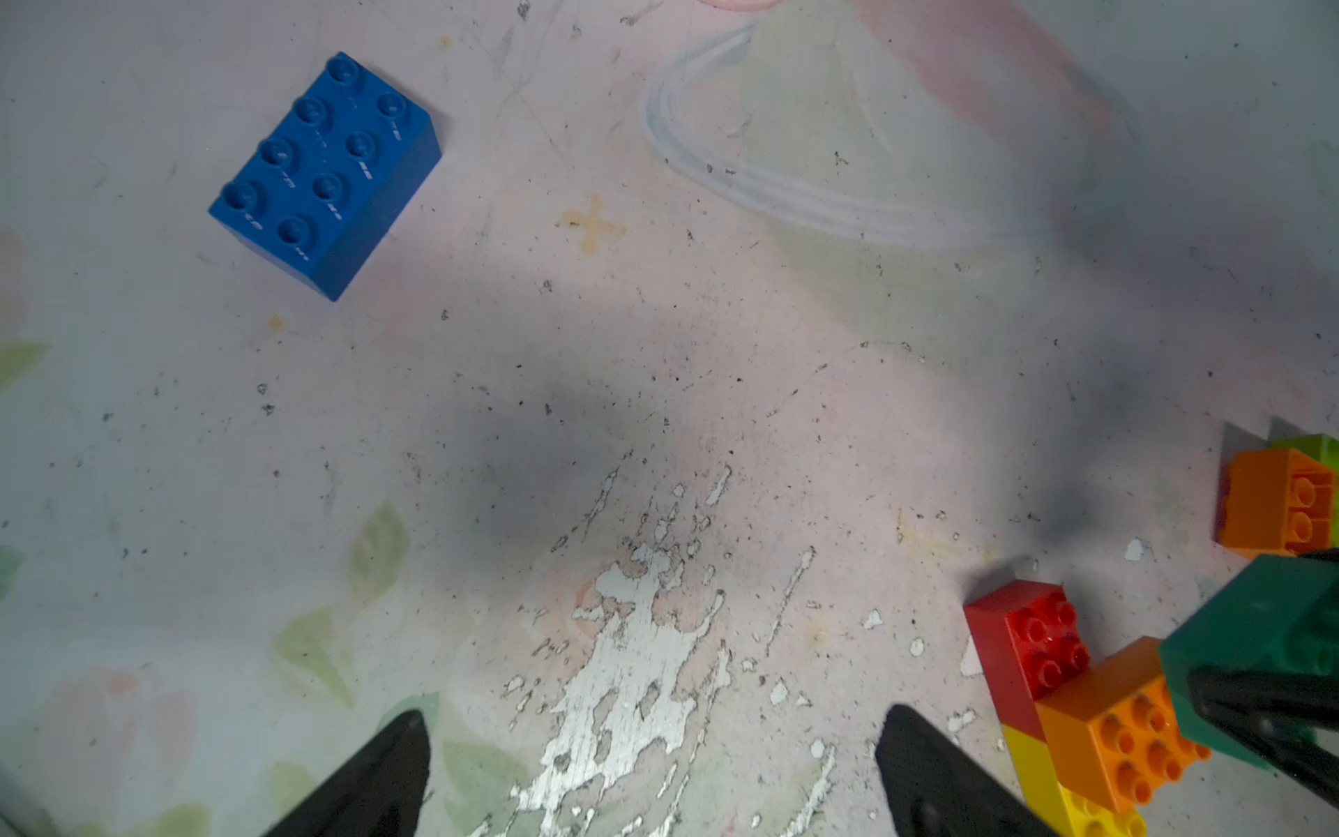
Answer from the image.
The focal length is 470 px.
Q: From end to end, how long is the blue brick seen at (323,187)?
A: Roughly 63 mm at its longest.
Q: What distance separates the blue brick seen at (323,187) from the yellow brick seen at (1043,797)?
A: 328 mm or so.
